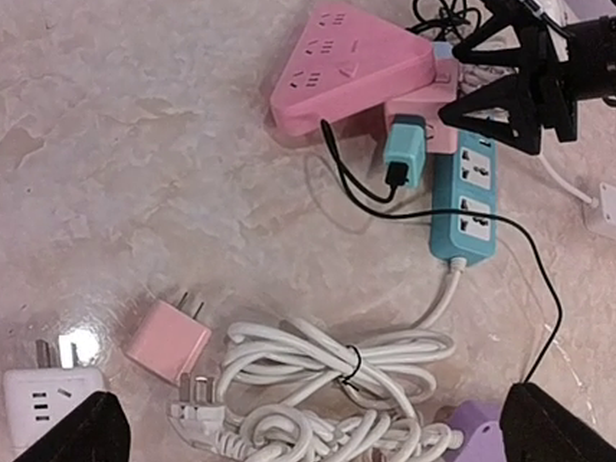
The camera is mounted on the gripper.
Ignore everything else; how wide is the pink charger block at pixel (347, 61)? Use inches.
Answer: 4.5 inches
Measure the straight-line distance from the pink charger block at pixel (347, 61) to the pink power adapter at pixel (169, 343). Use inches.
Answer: 9.6 inches
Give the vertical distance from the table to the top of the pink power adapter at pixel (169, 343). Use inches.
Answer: 1.1 inches
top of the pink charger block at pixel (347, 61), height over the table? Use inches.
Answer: 3.7 inches
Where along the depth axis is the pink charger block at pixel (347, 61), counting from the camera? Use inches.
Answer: 15.4 inches
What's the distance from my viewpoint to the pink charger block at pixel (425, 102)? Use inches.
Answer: 15.3 inches
